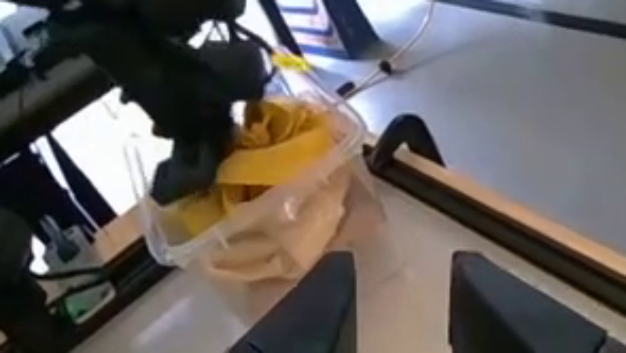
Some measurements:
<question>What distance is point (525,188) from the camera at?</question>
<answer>182 centimeters</answer>
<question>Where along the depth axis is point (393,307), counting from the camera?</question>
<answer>58 centimeters</answer>
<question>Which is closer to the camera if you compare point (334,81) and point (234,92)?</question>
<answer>point (234,92)</answer>
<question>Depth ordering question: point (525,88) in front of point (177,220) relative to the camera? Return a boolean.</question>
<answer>false</answer>
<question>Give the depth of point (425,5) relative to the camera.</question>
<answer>292 centimeters</answer>
